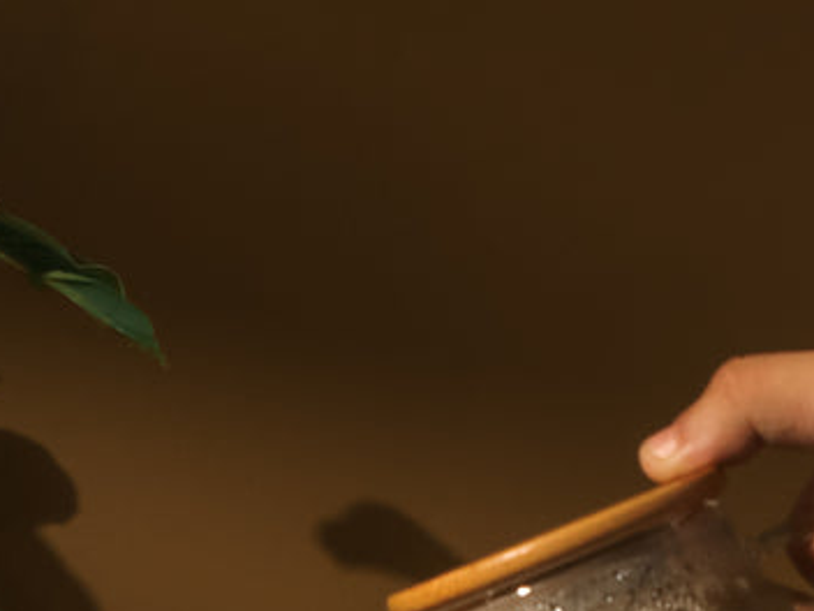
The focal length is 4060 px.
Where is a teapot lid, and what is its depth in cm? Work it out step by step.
Pixel: (553, 545)
Edge pixels: (389, 609), (722, 477)
Size in the image = sqrt((722 - 389)**2 + (609 - 477)**2) = 358 px
Real size ~ 8.6 cm
Distance from the camera = focal length * real size / size in the image = 4060 * 8.6 / 358 = 97.5 cm
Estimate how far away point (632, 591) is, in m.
0.987
